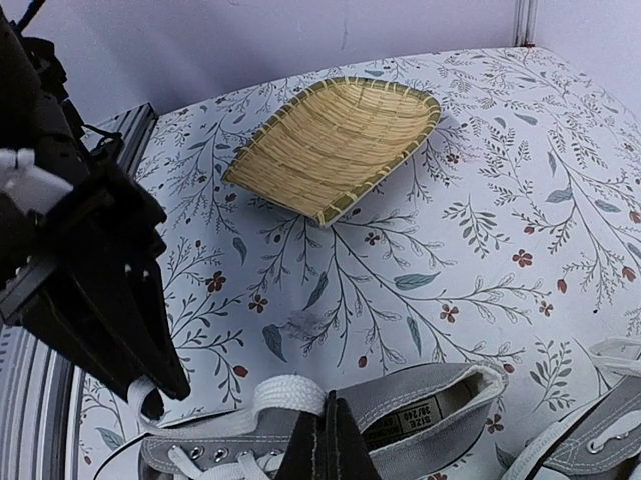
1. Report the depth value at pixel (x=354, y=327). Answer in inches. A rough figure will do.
9
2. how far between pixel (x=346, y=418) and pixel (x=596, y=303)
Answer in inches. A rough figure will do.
9
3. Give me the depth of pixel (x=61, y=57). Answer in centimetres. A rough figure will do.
44
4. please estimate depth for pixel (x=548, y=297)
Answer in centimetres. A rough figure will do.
21
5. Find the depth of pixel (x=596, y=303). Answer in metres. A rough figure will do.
0.20
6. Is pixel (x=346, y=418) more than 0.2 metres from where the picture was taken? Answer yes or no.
no
